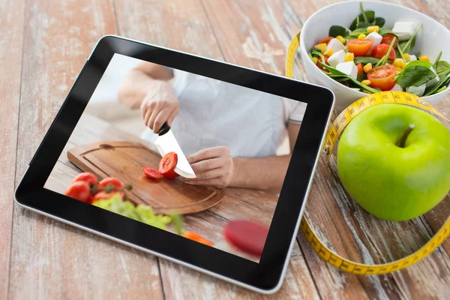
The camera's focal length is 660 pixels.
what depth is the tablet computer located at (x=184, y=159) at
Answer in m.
0.580

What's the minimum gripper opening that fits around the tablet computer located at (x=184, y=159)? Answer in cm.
23.8

